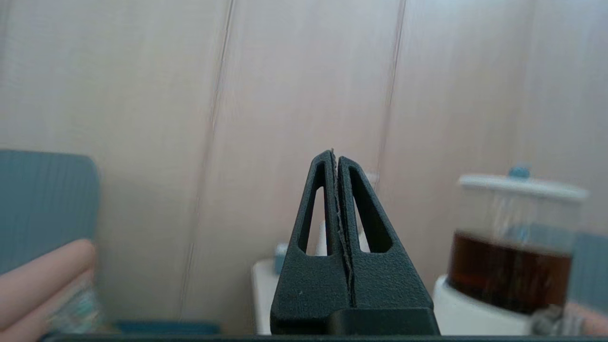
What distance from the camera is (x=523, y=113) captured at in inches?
67.40

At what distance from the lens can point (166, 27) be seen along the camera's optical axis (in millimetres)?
1290

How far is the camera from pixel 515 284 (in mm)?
470

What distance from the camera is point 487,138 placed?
67.32 inches

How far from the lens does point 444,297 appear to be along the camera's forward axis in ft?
1.761

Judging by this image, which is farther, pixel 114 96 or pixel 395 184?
pixel 395 184

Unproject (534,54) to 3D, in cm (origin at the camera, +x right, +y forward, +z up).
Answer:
(126.7, 167.6, 66.2)

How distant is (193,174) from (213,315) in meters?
0.666

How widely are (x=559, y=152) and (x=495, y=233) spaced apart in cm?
142.6

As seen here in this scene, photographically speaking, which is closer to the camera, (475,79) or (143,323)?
(143,323)

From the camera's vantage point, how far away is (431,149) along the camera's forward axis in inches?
64.34

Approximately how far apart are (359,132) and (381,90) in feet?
0.767

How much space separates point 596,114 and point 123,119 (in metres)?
2.110

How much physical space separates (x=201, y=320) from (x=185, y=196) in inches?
23.22

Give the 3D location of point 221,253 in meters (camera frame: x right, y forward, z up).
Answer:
(-0.383, 1.426, -0.362)

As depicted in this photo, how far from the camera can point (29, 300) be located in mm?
793

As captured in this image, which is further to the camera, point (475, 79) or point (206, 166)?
point (475, 79)

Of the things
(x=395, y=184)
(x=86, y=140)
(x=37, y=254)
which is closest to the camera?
(x=37, y=254)

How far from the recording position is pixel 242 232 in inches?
56.71

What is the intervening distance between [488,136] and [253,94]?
4.282 ft

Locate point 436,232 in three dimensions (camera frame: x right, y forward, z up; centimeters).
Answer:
(72.4, 168.5, -31.3)

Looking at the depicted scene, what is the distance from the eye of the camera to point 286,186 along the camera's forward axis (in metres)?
1.471

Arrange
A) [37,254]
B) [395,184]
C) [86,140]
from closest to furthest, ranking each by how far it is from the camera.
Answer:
[37,254] → [86,140] → [395,184]
